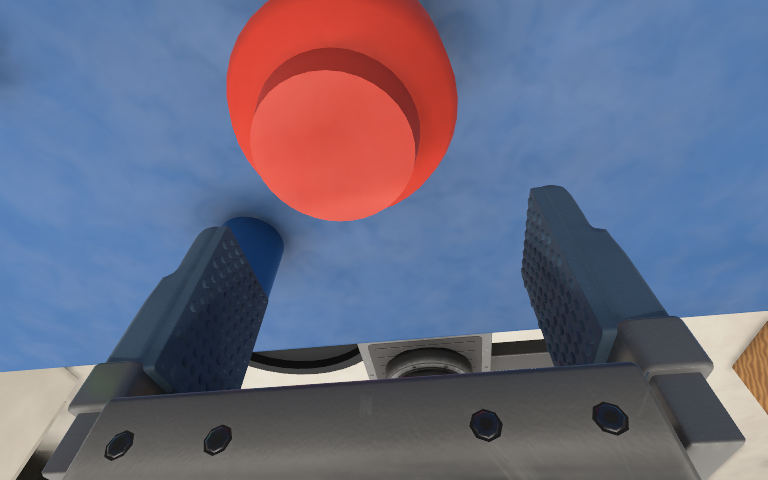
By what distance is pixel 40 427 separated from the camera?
210.9 cm

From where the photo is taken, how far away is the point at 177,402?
69 millimetres

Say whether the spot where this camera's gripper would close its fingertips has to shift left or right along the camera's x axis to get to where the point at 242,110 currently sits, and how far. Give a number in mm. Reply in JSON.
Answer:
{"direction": "left", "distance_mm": 61}

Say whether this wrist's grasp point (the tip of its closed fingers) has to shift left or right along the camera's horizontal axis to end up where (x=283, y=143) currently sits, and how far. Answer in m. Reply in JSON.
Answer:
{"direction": "left", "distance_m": 0.039}

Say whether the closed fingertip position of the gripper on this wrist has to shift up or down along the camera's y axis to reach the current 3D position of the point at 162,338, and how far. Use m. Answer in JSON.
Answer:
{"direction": "down", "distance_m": 0.020}

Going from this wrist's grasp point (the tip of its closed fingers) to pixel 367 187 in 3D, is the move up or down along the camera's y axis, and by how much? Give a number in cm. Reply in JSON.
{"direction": "up", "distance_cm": 2.6}

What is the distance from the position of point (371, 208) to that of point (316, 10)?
80 millimetres

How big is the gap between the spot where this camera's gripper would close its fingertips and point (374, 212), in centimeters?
4.4

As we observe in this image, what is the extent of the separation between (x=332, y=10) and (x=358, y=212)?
0.08 metres

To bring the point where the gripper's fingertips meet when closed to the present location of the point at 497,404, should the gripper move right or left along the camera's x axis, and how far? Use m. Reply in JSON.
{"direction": "right", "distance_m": 0.018}

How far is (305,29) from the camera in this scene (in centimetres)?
14.5

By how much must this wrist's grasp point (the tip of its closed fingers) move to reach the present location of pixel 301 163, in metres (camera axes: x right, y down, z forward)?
(-0.033, -0.035, 0.025)

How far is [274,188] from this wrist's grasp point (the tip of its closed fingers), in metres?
0.06

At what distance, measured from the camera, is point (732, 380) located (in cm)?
227.0

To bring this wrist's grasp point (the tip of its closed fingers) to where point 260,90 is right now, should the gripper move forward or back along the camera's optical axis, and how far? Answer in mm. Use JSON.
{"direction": "forward", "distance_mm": 24}

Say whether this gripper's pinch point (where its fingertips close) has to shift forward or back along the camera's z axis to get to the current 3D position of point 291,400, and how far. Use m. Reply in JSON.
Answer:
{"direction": "back", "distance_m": 0.065}

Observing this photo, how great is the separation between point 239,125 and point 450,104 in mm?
95

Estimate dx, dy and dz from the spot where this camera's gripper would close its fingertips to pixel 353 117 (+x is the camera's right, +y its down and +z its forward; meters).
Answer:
(-0.011, -0.050, 0.012)

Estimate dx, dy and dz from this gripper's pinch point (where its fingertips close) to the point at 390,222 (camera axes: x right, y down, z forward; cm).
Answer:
(0.6, -1.9, 20.8)

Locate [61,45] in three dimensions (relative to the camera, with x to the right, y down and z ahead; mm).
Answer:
(-211, -127, 249)
